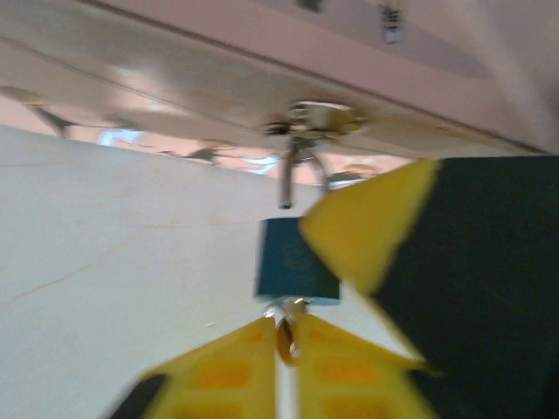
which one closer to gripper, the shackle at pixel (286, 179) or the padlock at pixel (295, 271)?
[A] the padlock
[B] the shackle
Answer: A
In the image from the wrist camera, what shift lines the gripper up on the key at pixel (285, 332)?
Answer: Left: 0.0 cm and up: 1.0 cm
